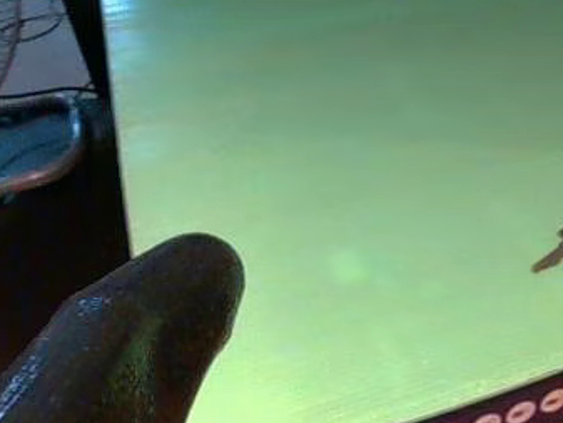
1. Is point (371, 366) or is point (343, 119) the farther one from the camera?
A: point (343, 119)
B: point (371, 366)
A
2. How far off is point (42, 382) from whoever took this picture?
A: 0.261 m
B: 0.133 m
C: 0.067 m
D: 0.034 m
C
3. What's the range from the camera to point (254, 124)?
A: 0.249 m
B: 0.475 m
B
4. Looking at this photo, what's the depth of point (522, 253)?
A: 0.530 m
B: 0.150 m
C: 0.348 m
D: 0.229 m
C
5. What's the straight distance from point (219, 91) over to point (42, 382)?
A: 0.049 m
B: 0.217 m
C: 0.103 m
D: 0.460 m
D
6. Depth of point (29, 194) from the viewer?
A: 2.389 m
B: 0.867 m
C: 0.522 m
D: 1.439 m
B
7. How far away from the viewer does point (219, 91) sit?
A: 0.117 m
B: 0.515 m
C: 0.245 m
B
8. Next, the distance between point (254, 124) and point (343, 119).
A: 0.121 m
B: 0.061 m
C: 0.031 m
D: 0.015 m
B
